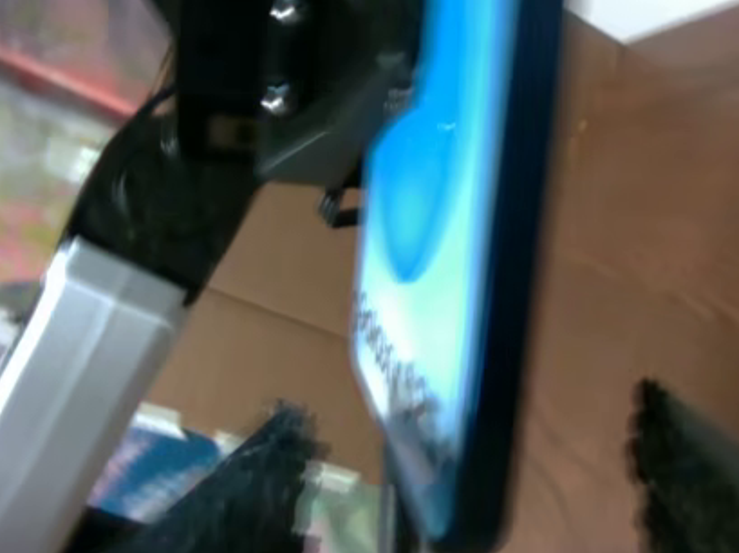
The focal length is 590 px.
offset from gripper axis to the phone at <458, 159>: 0 centimeters to the right; 5 centimeters up
